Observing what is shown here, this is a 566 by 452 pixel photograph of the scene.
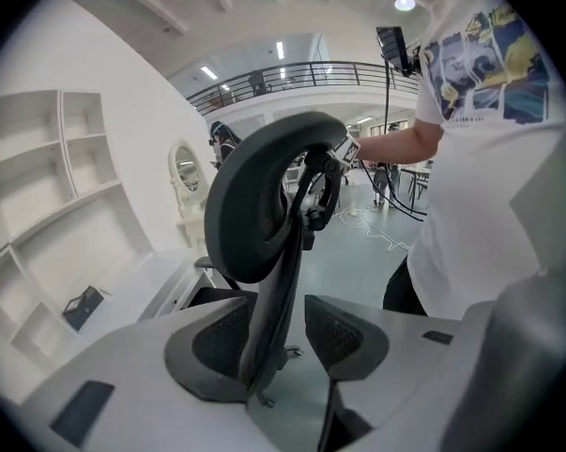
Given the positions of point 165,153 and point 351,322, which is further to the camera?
point 165,153

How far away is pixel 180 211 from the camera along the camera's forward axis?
130.9 cm

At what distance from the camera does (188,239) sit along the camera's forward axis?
53.42 inches

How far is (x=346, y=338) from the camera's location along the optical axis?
54 mm

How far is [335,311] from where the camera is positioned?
0.065 metres

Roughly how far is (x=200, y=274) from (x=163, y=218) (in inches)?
32.15

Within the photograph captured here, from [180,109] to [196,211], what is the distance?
139.9cm

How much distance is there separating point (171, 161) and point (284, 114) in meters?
3.357

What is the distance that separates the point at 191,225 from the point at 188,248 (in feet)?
0.842

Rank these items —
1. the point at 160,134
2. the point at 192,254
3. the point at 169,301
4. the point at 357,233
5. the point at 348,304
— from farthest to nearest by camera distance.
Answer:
the point at 357,233 > the point at 160,134 > the point at 192,254 > the point at 169,301 > the point at 348,304

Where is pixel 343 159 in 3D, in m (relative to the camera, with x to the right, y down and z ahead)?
(0.153, -0.169, 0.328)

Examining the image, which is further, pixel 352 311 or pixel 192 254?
pixel 192 254

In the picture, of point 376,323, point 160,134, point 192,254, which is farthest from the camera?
point 160,134

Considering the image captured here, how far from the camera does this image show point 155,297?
38.9 centimetres

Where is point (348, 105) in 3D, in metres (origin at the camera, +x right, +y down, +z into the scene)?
(1.762, -3.200, 2.904)

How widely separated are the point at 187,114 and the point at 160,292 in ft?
7.100

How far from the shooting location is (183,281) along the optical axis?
1.835 ft

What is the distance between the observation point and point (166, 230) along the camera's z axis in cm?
108.5

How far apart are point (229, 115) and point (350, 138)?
4113mm

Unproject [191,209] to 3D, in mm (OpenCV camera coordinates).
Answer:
(-971, -178, 1348)

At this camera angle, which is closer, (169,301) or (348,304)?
(348,304)

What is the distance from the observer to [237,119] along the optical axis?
10.076 feet

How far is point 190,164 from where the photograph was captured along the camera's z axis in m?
1.503
